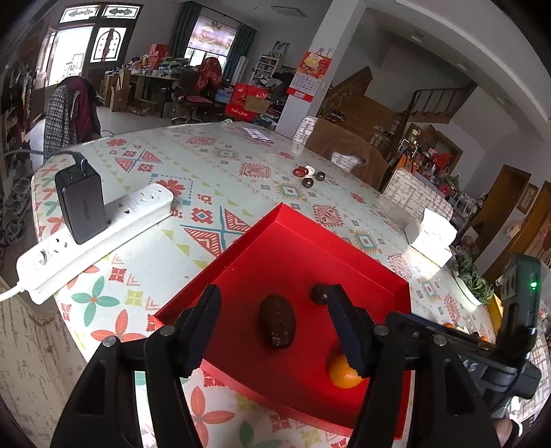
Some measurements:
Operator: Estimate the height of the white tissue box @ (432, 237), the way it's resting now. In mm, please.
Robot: 89
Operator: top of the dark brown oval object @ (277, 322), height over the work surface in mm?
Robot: 30
